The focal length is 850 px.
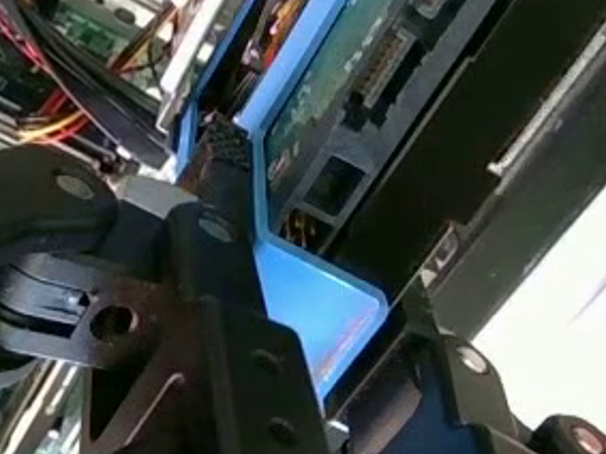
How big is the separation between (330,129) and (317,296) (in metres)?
0.027

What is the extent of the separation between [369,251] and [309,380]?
0.175ft

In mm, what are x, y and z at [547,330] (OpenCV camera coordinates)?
(125, 54, 448)

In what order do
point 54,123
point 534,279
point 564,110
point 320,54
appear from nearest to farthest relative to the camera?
point 320,54
point 564,110
point 54,123
point 534,279

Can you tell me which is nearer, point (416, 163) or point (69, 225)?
point (69, 225)

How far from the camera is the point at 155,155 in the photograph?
0.959 ft

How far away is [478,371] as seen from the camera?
12.5cm

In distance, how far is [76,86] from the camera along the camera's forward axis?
0.283m

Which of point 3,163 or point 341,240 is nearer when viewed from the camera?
point 3,163

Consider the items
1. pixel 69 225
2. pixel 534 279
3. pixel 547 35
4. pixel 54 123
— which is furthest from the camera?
pixel 534 279

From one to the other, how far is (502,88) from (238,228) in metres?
0.044

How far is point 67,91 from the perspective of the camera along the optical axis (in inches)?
11.14

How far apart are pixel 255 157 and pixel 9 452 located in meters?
0.257

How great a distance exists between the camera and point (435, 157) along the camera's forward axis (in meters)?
0.136

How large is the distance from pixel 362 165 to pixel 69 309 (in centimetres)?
5.3

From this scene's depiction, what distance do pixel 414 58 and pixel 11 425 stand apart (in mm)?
280

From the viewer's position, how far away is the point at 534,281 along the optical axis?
1.424 ft

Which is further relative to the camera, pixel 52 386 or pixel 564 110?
pixel 52 386

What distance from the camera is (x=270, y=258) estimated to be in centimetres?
12.7

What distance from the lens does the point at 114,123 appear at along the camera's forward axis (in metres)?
0.287

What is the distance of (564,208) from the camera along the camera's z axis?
0.217 meters

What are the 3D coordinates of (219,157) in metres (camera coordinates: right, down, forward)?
(-0.015, -0.012, 0.150)

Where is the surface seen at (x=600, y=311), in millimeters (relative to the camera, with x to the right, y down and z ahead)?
(151, 44, 445)
